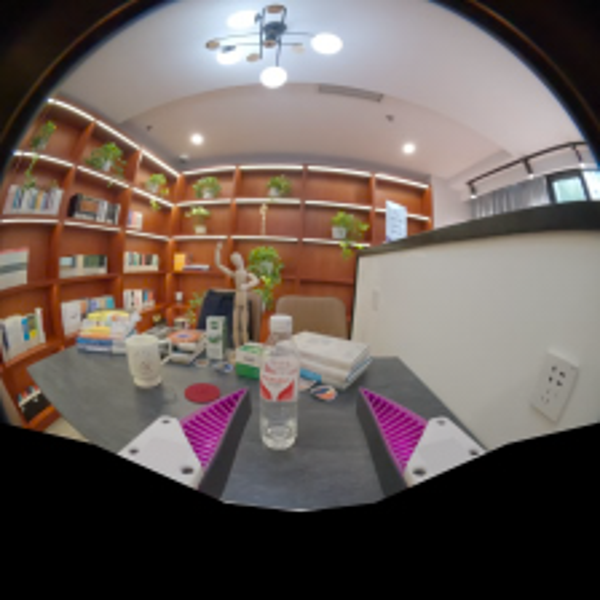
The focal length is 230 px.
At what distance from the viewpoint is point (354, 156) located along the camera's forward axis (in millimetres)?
2285

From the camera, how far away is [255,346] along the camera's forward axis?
0.626 m

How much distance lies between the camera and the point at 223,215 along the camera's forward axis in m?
2.589

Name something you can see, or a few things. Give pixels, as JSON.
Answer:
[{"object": "clear bottle", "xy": [279, 395]}, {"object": "tabletop", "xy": [108, 397]}]

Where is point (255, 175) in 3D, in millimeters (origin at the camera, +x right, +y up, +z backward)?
(-548, 1509, -2541)

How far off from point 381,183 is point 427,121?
1.225m

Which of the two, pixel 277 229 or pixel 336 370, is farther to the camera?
pixel 277 229

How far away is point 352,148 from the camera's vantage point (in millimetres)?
2115

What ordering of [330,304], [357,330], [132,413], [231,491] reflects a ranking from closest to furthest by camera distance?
[231,491]
[132,413]
[330,304]
[357,330]

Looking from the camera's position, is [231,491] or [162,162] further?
[162,162]

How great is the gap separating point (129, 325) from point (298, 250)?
2066 millimetres

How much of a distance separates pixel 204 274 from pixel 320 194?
170.4 centimetres

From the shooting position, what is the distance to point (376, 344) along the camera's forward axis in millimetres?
1066

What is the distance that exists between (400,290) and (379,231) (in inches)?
78.19

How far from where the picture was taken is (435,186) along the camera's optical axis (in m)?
2.270

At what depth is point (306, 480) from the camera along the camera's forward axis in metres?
0.260

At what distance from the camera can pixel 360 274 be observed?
1471mm

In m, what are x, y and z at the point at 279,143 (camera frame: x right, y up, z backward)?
(-0.227, 1.694, -2.131)
